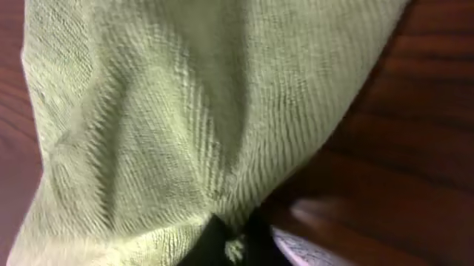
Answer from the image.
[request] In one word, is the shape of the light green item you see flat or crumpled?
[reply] Crumpled
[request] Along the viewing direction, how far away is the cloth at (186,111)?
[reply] From where the picture was taken, the cloth at (186,111) is about 3.9 in away.
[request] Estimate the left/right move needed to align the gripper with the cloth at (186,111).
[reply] Laterally, the cloth at (186,111) lies away from the gripper tips by 0.8 in to the left.
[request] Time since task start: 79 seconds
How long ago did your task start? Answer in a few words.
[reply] 79 seconds ago
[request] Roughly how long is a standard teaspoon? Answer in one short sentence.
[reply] A standard teaspoon is roughly 14 centimetres long.
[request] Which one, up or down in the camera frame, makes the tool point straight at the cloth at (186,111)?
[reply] In the camera picture, the vertical way to aim at the cloth at (186,111) is up.
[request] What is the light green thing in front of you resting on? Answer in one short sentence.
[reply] It is resting on a dark brown wooden surface.
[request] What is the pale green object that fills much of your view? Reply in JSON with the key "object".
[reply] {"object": "cloth"}
